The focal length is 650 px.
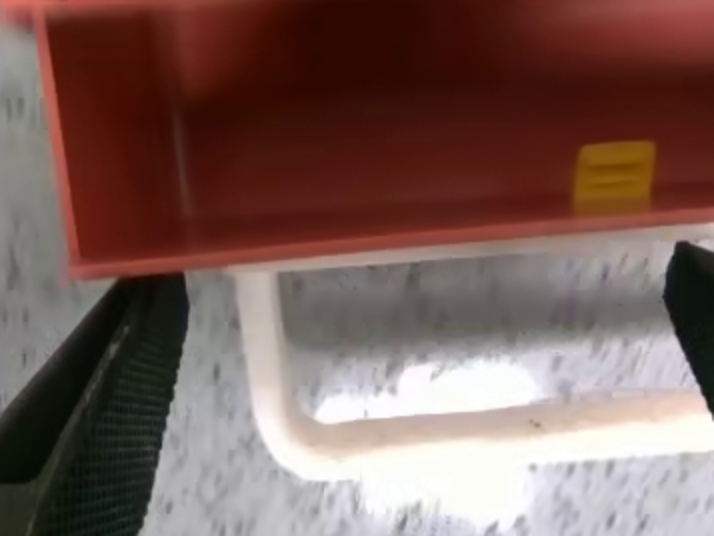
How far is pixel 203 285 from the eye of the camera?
17.6 centimetres

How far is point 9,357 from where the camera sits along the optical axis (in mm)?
180

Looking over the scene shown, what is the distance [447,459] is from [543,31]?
0.365 feet

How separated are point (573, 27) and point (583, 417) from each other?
0.334ft

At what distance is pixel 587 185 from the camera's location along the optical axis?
0.517 ft

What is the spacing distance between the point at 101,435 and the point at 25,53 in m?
0.123

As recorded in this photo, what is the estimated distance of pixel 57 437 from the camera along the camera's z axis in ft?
0.274

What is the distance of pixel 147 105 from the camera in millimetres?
149

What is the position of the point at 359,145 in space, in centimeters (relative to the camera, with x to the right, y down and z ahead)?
(0.1, -3.0, 16.1)

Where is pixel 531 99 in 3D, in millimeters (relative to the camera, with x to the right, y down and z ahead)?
(43, -41, 158)

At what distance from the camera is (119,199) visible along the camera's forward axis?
0.426ft

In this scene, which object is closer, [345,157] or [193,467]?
[345,157]

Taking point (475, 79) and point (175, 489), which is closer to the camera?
point (475, 79)

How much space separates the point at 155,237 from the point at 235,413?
64mm

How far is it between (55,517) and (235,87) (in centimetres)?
11.2

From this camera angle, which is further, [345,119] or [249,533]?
[249,533]

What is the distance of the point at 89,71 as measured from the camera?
123mm

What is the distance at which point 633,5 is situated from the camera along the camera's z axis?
0.153 meters

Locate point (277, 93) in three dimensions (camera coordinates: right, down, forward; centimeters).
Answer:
(-1.9, -4.2, 16.0)

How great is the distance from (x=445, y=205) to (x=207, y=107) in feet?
0.207

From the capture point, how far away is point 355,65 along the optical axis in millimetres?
158
